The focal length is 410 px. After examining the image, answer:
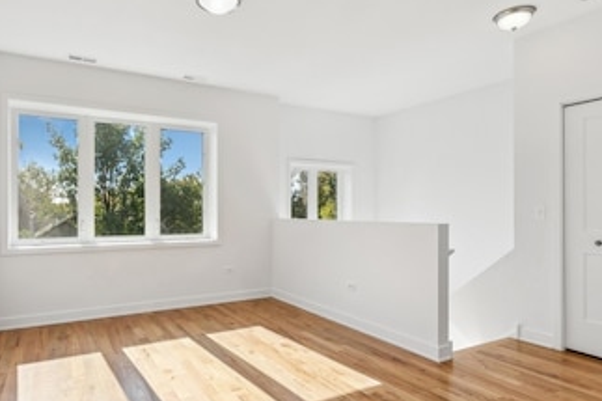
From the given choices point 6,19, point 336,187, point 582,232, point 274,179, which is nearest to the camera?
point 6,19

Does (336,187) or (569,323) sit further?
(336,187)

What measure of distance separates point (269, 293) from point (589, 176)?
3443mm

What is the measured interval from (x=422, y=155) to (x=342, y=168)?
119 centimetres

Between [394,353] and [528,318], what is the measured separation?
133 centimetres

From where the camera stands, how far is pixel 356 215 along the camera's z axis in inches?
263

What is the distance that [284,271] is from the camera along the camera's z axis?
198 inches

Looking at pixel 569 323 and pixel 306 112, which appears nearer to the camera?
pixel 569 323

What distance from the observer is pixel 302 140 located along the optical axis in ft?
19.9

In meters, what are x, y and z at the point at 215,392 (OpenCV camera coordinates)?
(-0.57, 1.23, 2.52)

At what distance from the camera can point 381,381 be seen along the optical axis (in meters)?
2.81

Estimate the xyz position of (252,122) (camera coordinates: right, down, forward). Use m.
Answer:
(-0.68, -1.00, 5.17)

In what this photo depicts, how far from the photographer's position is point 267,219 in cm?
526

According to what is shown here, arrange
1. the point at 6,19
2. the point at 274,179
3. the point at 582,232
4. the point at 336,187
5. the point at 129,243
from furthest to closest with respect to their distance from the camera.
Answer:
the point at 336,187
the point at 274,179
the point at 129,243
the point at 582,232
the point at 6,19

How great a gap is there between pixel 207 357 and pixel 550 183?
3.18 metres

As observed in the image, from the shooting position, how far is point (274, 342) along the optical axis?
3.49 metres

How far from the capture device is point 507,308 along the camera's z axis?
14.3 feet

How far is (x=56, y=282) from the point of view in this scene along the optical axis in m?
3.73

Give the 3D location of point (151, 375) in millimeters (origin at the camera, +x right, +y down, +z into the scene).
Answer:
(-1068, 1229, 2697)

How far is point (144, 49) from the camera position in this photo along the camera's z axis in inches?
142

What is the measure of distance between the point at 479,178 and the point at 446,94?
1179 millimetres

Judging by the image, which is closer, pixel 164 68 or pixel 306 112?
pixel 164 68

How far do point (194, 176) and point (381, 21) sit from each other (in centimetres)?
266
